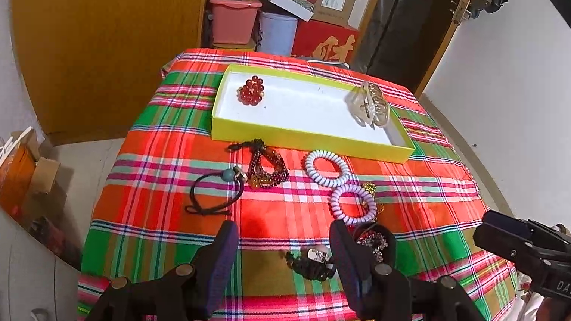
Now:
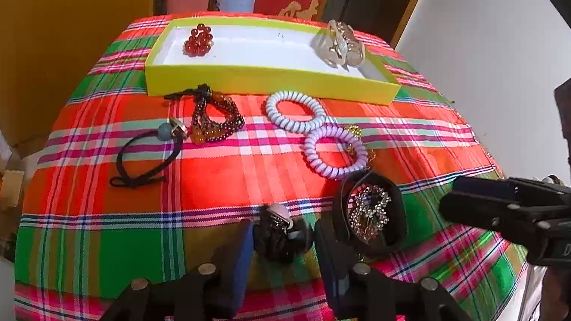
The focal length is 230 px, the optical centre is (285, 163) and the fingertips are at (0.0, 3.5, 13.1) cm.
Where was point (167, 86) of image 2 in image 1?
[229, 135]
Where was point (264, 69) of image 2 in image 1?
[307, 133]
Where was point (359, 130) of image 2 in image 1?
[374, 187]
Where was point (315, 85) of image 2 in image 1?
[345, 147]
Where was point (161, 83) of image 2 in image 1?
[225, 132]
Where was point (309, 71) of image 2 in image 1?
[340, 137]
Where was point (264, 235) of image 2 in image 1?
[305, 264]
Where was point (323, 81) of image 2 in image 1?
[351, 145]
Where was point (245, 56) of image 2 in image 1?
[290, 110]
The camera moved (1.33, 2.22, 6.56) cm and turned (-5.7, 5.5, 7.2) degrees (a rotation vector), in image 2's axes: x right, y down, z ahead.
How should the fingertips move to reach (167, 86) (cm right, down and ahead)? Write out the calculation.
Same point in image 1: (229, 135)
Lens distortion: too large to triangulate
Depth ≈ 18.2 cm
Right of the camera ≈ -10.8 cm
Down from the camera ≈ -7.0 cm
From the fingertips = (right, down, depth) - fingertips = (-10.8, -7.0, 18.2) - (0.0, 3.5, 13.1) = (-10.8, -10.5, 5.1) cm
Is that point where the fingertips would close? no
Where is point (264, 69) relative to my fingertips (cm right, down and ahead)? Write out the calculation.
Same point in image 1: (307, 133)
Lens distortion: too large to triangulate
Depth ≈ 19.3 cm
Right of the camera ≈ -1.8 cm
Down from the camera ≈ -8.4 cm
From the fingertips = (right, down, depth) - fingertips = (-1.8, -8.4, 19.3) - (0.0, 3.5, 13.1) = (-1.8, -11.9, 6.2) cm
Is that point where the fingertips would close? no
